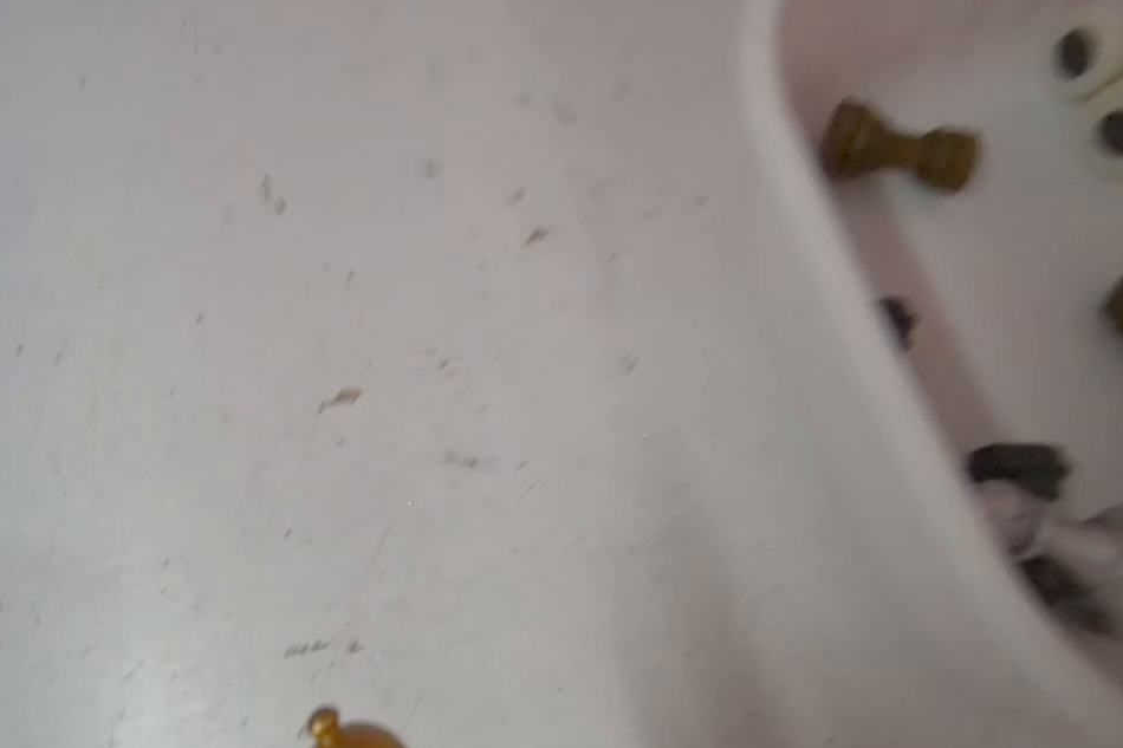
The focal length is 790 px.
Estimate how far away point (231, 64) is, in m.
0.23
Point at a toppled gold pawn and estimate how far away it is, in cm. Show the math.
Position in the image: (863, 149)
Edges: (825, 134), (973, 173)
Size in the image = sqrt((973 - 825)^2 + (173 - 134)^2) = 153 px
Real size: about 3.5 cm
Distance from the camera = focal length * real size / size in the image = 790 * 3.5 / 153 = 18.1 cm
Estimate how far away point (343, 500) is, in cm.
19.2
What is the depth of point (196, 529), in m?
0.19
